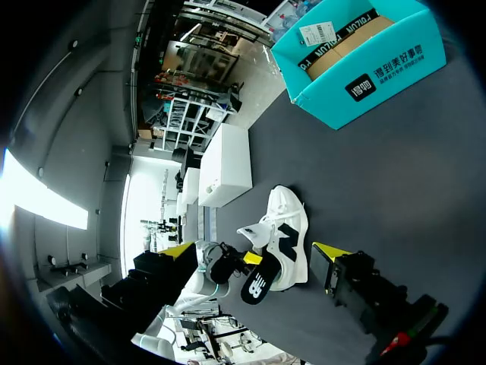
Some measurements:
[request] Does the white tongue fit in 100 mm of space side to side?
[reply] yes
